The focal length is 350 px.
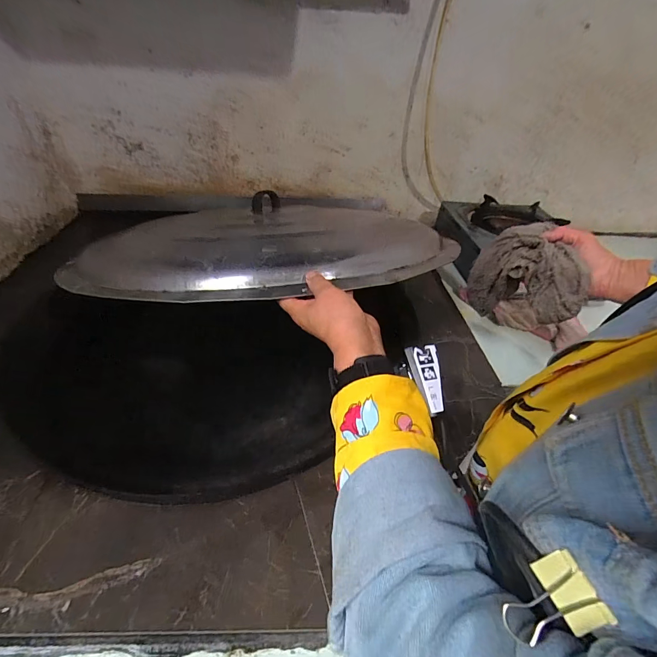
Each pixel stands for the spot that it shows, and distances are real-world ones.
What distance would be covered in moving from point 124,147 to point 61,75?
0.181m

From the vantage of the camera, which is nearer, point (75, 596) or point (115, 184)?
point (75, 596)

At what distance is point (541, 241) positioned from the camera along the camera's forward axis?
48.3 cm

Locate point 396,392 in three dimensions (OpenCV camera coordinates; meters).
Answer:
(0.056, 0.052, 0.292)

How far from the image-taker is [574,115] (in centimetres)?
94.0

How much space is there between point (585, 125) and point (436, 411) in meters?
1.081

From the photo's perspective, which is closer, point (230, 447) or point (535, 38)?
point (230, 447)

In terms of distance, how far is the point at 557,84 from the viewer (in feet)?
2.933

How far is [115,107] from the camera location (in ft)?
2.925

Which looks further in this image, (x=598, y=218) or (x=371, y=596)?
(x=598, y=218)

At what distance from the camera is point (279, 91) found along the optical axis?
88.5cm

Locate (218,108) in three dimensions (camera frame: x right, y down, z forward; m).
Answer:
(-0.273, -0.548, 0.884)

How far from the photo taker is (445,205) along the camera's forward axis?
38.95 inches

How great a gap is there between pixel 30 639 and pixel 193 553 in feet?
0.482

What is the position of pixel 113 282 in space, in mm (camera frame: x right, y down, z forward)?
(-280, -60, 462)

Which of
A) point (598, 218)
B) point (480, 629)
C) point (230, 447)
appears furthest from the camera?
point (598, 218)

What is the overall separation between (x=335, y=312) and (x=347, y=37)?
0.811 m

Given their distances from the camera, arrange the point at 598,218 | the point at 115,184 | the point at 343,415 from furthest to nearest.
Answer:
the point at 598,218 → the point at 115,184 → the point at 343,415

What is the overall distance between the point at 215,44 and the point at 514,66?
0.802 m

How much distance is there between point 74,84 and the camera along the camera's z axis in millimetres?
855

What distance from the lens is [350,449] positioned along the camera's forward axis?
0.266m

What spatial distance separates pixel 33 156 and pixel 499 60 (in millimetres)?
1129

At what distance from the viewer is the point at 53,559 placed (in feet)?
1.217
